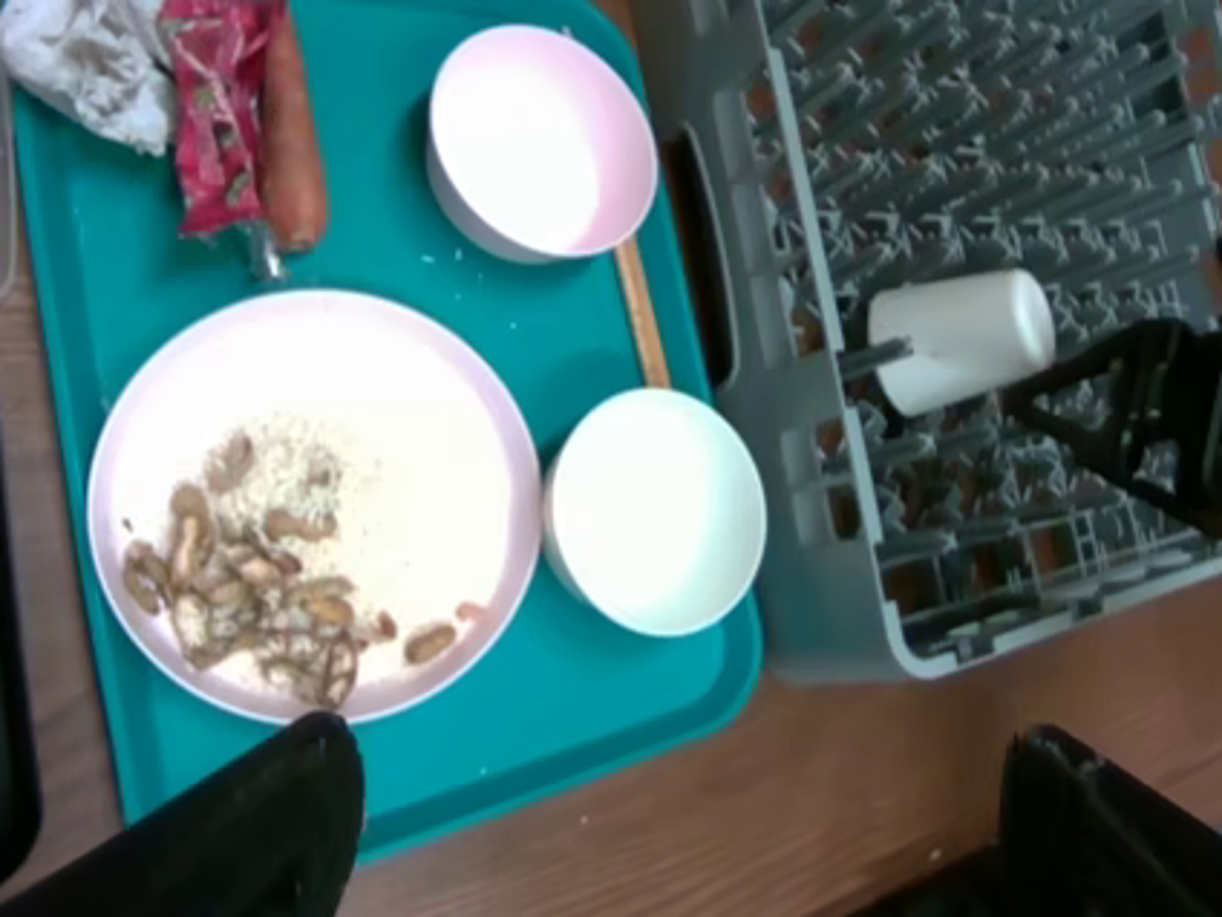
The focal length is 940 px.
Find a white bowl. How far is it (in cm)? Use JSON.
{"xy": [655, 500], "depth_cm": 48.1}
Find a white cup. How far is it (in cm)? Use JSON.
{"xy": [975, 321], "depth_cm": 46.6}
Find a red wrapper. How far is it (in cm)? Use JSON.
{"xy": [211, 27], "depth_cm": 40.6}
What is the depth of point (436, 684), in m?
0.405
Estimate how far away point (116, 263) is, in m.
0.391
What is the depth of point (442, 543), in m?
0.430
